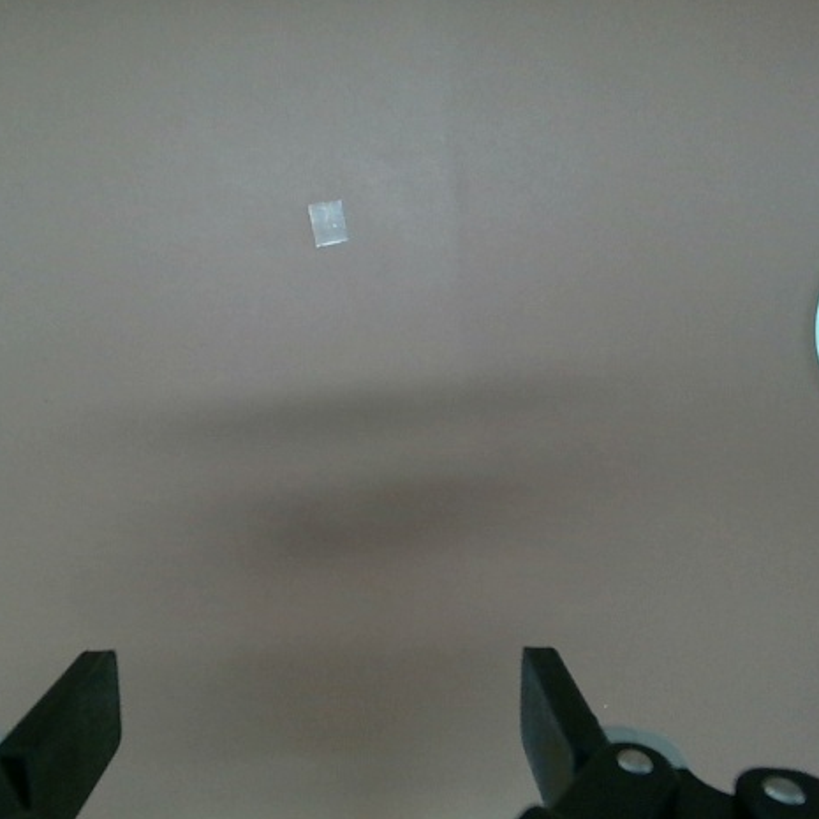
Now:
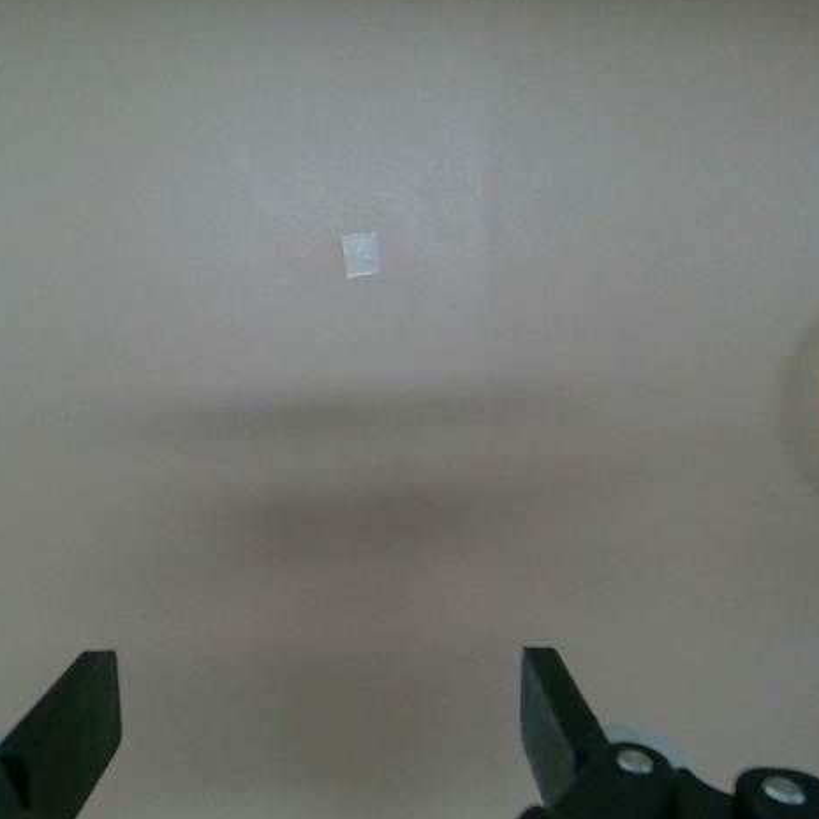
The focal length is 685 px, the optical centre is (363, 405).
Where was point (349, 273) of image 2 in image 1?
[318, 243]
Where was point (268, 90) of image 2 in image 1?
[226, 62]
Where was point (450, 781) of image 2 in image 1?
[446, 748]
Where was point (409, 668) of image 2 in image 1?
[400, 637]
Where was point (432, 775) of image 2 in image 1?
[429, 743]
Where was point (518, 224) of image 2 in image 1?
[485, 184]
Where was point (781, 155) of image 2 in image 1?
[748, 100]
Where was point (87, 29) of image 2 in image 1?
[42, 10]
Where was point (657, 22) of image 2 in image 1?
out of view
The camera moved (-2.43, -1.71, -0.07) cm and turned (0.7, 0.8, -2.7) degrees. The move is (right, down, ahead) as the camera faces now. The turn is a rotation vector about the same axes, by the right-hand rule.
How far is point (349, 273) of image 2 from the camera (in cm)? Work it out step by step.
Match in image 1: (318, 243)
Lens distortion: small
Without the rotation = (318, 243) rotated by (-0.7, -0.8, 2.7) degrees = (316, 250)
Parallax in x = 316 - 349 = -33 px
Pixels from centre = 316 - 363 = -47 px
Depth = (focal length · move right - pixels from centre · move ahead) / parallax = (685 · (-2.43) - (-47) · (-0.07)) / (-33) = (-1664.55 - 3.29) / (-33) = -1667.84 / (-33) = 50.5 cm
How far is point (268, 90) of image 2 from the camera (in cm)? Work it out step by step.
Match in image 1: (226, 62)
Lens distortion: small
Without the rotation = (226, 62) rotated by (-0.7, -0.8, 2.7) degrees = (233, 65)
Parallax in x = 233 - 268 = -35 px
Pixels from centre = 233 - 363 = -130 px
Depth = (focal length · move right - pixels from centre · move ahead) / parallax = (685 · (-2.43) - (-130) · (-0.07)) / (-35) = (-1664.55 - 9.1) / (-35) = -1673.65 / (-35) = 47.8 cm
